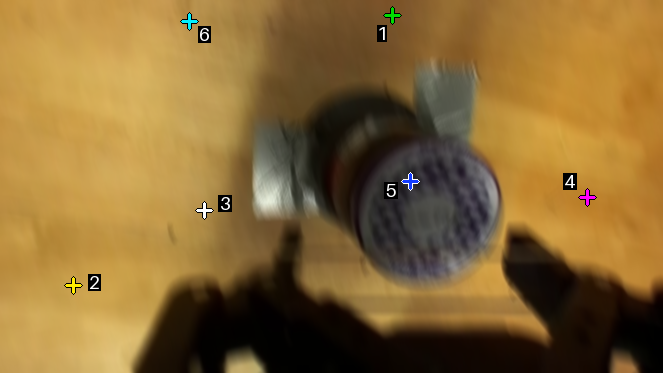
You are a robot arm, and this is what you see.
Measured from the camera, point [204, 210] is 293mm away.
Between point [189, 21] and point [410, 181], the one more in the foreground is point [410, 181].
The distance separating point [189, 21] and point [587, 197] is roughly 345mm.
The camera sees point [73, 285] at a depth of 299mm.
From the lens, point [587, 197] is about 327mm away.
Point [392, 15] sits 268mm from the camera.
